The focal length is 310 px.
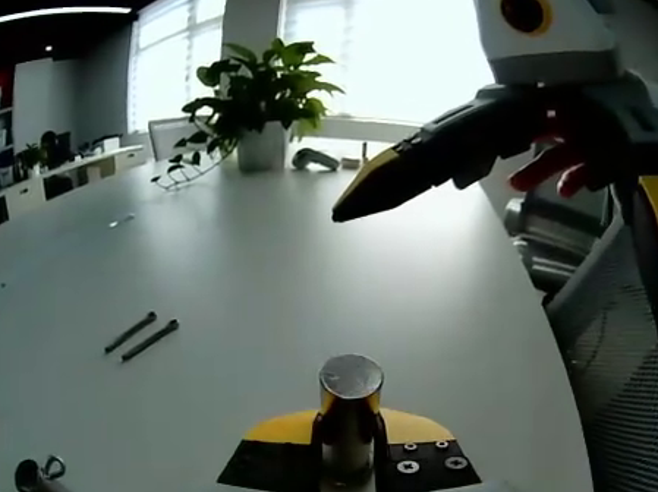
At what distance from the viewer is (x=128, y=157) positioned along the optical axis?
8.474 ft

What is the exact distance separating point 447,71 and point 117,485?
254.3 cm

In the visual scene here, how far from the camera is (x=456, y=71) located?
75.53 inches

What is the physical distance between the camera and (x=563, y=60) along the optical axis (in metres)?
0.096

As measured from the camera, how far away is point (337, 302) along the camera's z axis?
240mm

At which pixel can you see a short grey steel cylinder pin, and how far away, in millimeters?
[350, 399], 81 millimeters

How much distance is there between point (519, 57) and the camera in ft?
0.379

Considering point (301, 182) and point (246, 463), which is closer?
point (246, 463)

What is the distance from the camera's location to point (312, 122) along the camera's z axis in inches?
32.18

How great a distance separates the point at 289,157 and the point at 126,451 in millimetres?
923

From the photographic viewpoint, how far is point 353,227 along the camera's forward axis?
15.58 inches

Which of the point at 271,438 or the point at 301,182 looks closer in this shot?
the point at 271,438

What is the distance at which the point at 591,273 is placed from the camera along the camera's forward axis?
195 mm

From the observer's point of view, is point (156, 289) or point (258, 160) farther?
point (258, 160)

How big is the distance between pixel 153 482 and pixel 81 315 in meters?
0.178

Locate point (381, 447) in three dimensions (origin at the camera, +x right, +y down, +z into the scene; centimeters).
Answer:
(1.5, 6.0, 7.8)

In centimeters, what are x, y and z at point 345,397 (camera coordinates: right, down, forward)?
(0.4, 4.3, 8.2)

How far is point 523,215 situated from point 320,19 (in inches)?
87.30
